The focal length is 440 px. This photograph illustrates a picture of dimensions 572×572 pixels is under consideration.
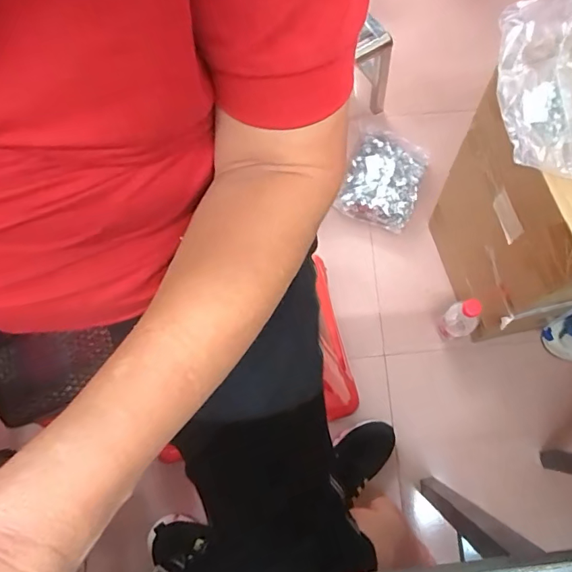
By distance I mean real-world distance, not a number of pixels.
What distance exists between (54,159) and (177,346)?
0.375 feet

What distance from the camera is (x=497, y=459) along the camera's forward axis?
0.832m

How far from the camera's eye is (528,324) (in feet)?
2.912

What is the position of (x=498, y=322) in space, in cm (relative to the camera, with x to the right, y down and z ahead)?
(38.0, 6.5, 72.3)

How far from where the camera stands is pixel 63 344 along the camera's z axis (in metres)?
0.481

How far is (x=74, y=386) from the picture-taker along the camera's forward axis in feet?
1.550

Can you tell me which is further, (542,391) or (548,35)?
(542,391)

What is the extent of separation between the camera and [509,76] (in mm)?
498

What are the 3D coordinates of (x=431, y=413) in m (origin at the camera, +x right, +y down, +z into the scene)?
(0.324, 0.282, 0.912)

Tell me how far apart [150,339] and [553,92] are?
1.882 feet

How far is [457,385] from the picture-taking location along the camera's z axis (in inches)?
36.39

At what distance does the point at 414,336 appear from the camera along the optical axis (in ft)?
2.995

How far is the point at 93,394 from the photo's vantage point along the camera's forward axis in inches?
7.26

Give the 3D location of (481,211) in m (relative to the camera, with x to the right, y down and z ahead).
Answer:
(0.319, -0.119, 0.670)

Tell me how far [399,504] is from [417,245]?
1.791 feet

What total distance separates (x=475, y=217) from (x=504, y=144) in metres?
0.157

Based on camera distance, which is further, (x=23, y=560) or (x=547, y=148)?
(x=547, y=148)

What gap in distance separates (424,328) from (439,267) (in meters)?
0.150

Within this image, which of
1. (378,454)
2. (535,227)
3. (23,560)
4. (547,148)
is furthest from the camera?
(378,454)

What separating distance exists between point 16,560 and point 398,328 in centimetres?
84.2

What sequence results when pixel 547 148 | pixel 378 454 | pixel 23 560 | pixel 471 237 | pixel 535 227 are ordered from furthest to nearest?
pixel 378 454 > pixel 471 237 > pixel 535 227 > pixel 547 148 > pixel 23 560

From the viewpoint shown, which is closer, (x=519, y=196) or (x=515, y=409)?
(x=519, y=196)

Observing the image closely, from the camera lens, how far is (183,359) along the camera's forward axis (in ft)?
0.641
